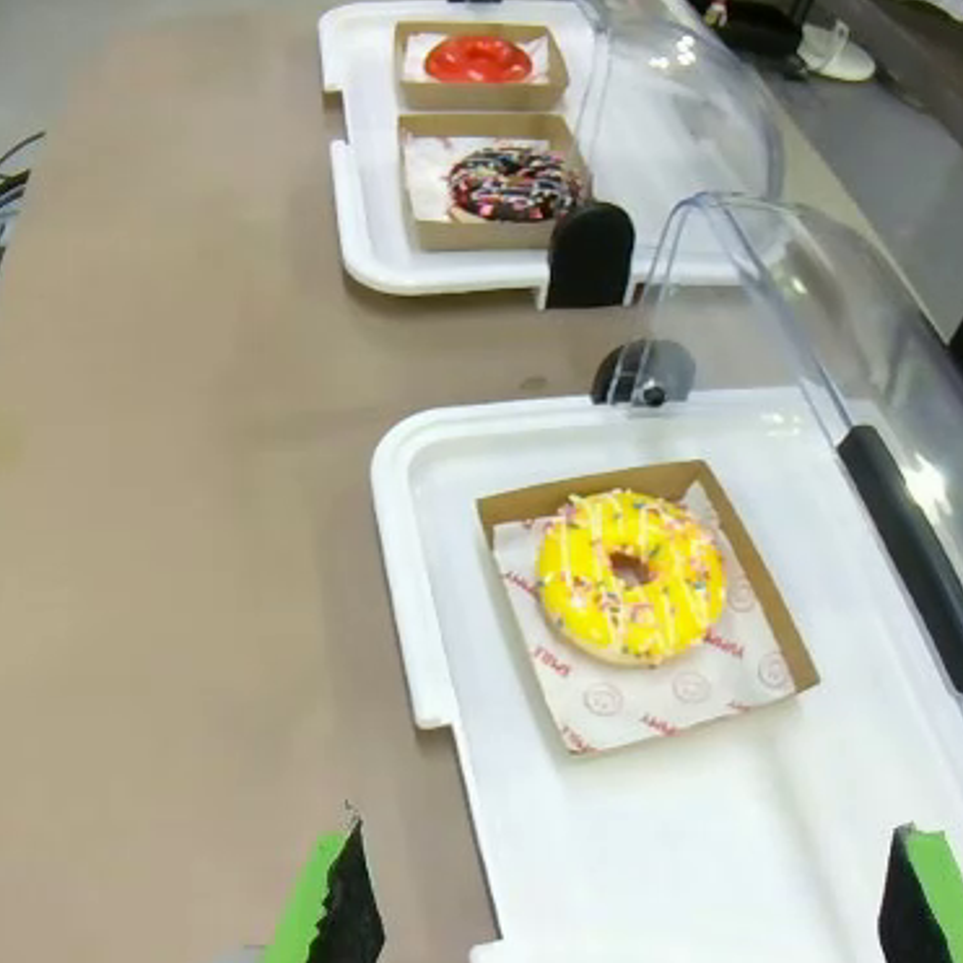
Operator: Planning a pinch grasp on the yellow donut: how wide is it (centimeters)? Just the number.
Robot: 9.1
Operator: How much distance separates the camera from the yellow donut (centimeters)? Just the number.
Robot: 44.9
